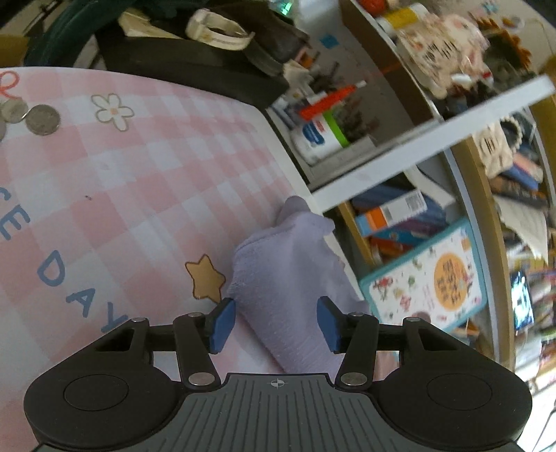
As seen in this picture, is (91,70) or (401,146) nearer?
(91,70)

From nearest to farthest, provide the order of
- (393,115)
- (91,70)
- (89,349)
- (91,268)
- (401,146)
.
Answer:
(89,349) → (91,268) → (91,70) → (401,146) → (393,115)

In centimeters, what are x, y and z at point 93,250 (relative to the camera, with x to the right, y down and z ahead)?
(-9.0, 0.5, 10.2)

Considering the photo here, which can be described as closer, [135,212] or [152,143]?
[135,212]

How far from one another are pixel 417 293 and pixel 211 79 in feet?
1.732

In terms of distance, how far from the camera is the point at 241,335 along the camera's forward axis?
165 millimetres

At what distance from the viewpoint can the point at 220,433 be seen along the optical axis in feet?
0.134

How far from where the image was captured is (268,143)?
0.389m

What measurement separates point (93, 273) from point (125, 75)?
6.83 inches

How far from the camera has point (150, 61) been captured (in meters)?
0.179

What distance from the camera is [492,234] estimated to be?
41.7 centimetres

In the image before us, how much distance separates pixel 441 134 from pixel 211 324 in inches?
18.05

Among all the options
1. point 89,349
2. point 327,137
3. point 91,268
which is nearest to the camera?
point 89,349

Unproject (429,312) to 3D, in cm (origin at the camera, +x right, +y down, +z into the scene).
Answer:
(33.2, 15.9, 48.8)

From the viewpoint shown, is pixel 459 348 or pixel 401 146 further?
pixel 401 146

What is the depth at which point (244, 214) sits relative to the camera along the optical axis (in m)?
0.238

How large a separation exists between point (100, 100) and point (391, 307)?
558 millimetres

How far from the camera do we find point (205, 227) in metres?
0.183

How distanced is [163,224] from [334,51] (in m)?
0.740

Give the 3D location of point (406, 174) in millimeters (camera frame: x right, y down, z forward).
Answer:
(242, -125, 441)

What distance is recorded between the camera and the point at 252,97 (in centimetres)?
38.0

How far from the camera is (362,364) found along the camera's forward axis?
0.065m

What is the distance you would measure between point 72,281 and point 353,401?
0.116 metres
